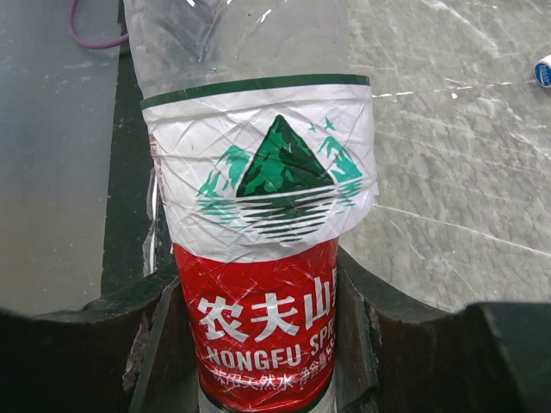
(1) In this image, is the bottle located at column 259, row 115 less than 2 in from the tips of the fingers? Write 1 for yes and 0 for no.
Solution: 0
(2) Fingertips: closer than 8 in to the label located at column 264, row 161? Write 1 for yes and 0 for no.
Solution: 1
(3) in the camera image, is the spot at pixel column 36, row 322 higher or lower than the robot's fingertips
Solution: lower
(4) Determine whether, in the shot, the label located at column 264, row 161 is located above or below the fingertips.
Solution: above
